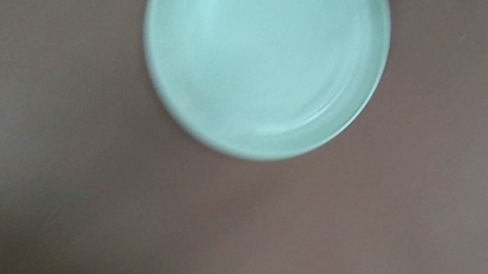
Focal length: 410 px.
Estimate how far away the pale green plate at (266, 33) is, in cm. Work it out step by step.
True size ~ 20.4 cm
Edge pixels: (144, 32), (389, 32)
Size in the image = 389 - 144 = 245 px
Distance = focal length * true size / size in the image = 410 * 20.4 / 245 = 34.1 cm
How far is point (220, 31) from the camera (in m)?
0.332
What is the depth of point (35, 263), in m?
0.375
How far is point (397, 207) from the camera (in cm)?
45.8
